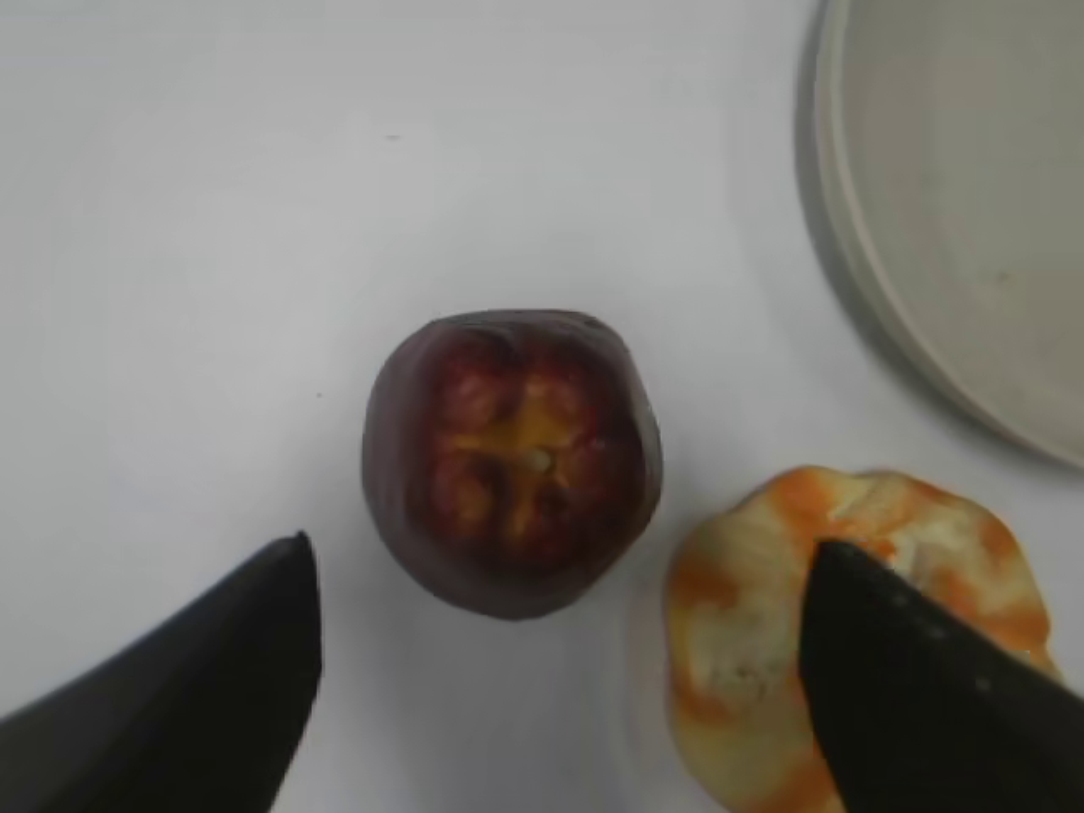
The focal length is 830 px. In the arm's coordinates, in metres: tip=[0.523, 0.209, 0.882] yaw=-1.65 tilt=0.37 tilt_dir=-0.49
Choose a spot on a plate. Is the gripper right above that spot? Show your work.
Plate: pixel (951, 100)
Going straight down, the gripper lands at: (521, 549)
Error right in the picture ≈ 0.150 m
Error up in the picture ≈ 0.122 m
Picture right, in the arm's axes = (cos(yaw), sin(yaw)) = (cos(-1.65), sin(-1.65)) = (-0.079, -0.997)
Picture up, in the arm's axes = (-sin(yaw), cos(yaw)) = (0.997, -0.079)
Move = error right × picture right + error up × picture up = 0.150 × (-0.079, -0.997) + 0.122 × (0.997, -0.079) = (0.110, -0.159) m
Goal = tip + move = (0.523, 0.209) + (0.110, -0.159) = (0.633, 0.050) m
Length of the move = √(0.110² + (-0.159)²) = 0.193 m
Lined up (within 0.02 m)? 0.193 ≥ 0.02, so no
